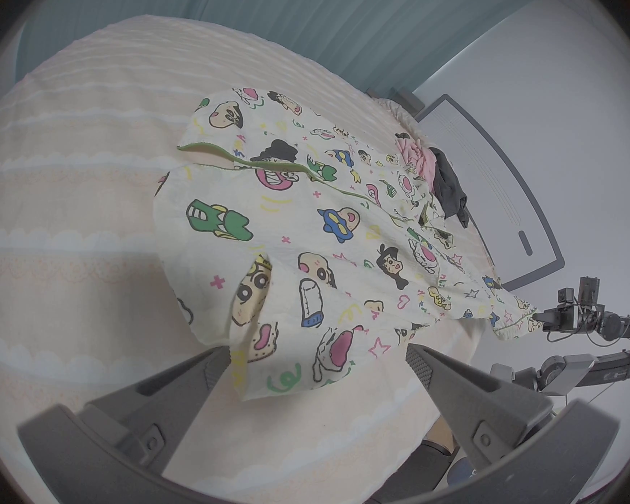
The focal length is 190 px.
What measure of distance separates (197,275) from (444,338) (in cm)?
31.5

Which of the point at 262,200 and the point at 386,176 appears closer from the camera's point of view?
the point at 262,200

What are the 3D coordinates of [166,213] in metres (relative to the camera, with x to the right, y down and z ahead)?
(-0.101, -0.027, 0.107)

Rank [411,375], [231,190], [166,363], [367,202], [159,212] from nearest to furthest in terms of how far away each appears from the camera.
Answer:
[166,363], [159,212], [231,190], [411,375], [367,202]

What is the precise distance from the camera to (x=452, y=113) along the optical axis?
3.474ft

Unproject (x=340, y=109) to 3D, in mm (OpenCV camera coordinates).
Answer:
(71, -411, 461)

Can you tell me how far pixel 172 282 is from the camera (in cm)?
9.2

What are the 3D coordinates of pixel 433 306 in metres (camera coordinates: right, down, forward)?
(0.175, 0.080, 0.243)

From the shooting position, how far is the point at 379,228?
21.9cm

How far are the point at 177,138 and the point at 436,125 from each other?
69.23 inches

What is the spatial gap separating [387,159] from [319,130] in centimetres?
20.5

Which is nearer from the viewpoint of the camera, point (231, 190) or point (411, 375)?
point (231, 190)

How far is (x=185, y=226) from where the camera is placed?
0.11 m

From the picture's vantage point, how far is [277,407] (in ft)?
0.30

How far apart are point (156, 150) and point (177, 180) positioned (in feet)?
0.17

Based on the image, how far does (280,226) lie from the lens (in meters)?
0.15

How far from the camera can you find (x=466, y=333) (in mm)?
277

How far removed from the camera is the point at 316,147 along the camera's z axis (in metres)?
0.24

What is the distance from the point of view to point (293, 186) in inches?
7.01

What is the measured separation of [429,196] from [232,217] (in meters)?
0.44

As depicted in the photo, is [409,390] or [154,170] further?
[409,390]

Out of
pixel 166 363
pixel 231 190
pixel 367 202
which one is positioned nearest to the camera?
pixel 166 363

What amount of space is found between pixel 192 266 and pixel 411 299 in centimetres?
23.0
